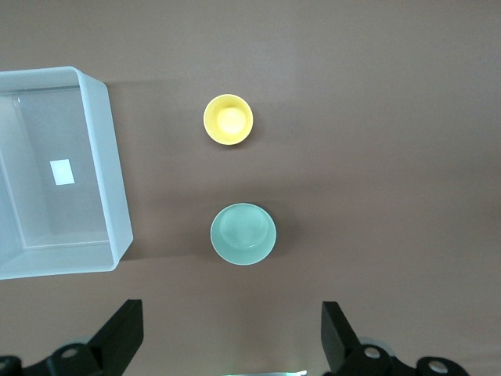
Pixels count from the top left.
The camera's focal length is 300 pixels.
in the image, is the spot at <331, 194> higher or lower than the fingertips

Higher

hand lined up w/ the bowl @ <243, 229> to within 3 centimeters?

No

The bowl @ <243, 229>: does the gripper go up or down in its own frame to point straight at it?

Down

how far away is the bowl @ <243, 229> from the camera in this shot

59.5 centimeters

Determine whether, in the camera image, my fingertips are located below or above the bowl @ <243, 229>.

Below

